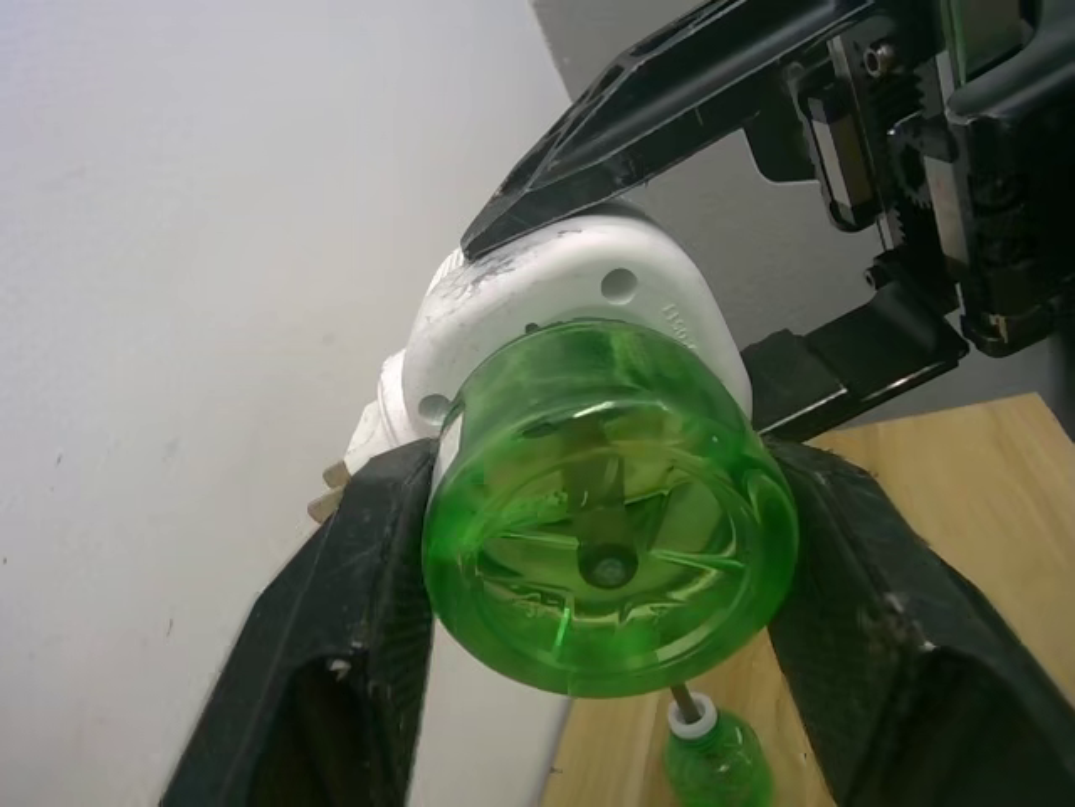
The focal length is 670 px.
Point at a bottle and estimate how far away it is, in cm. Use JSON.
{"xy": [605, 530], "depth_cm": 7.6}
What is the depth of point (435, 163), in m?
0.430
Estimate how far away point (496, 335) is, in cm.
9.9
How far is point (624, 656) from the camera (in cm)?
8.1
